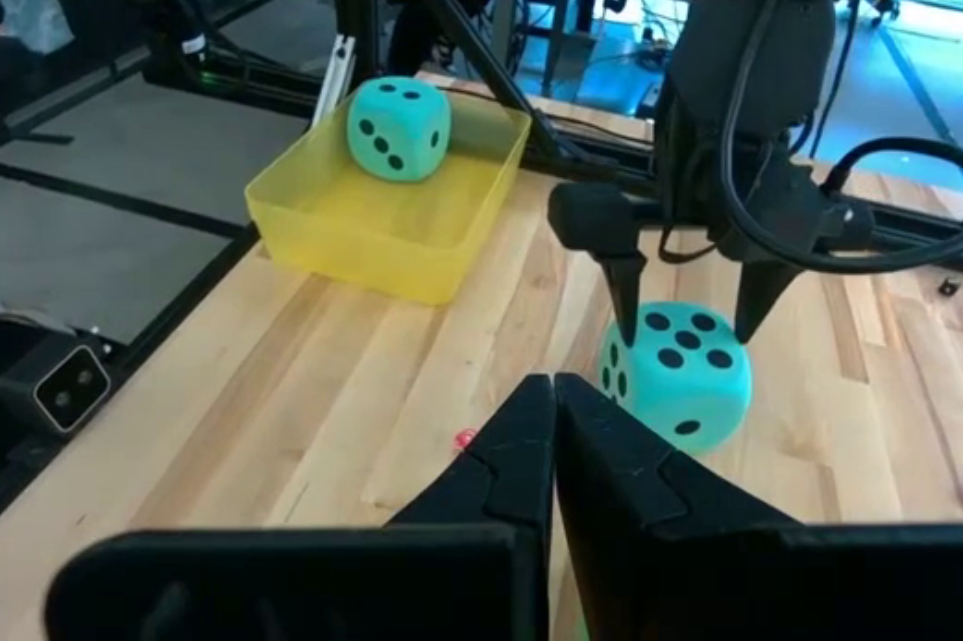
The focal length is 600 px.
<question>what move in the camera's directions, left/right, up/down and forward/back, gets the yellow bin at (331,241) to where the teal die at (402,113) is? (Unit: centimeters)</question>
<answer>3.9 cm right, 13.3 cm up, 9.7 cm forward</answer>
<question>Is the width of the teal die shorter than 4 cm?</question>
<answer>no</answer>
